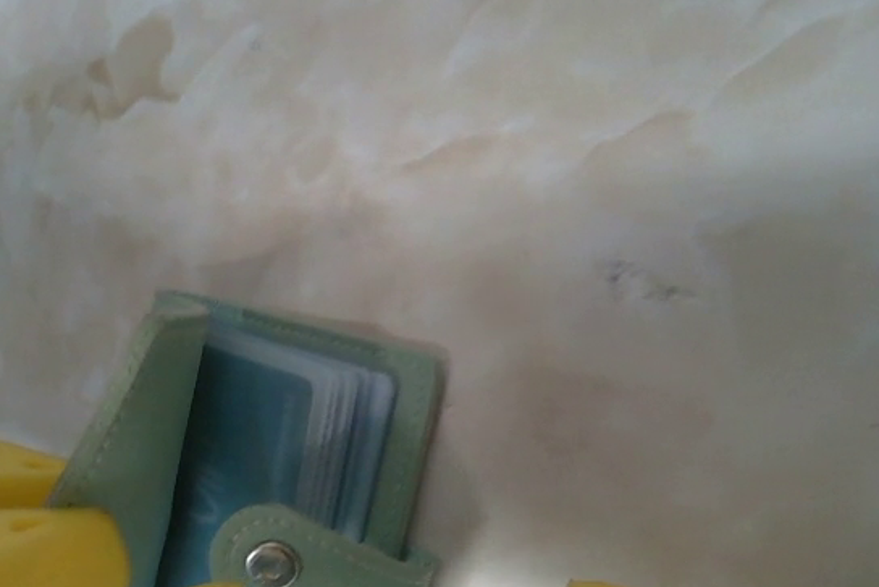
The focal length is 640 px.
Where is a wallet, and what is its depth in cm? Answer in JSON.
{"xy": [251, 450], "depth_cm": 14.9}
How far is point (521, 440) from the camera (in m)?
0.126
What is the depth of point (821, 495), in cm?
10.1
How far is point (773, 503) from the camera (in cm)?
10.4
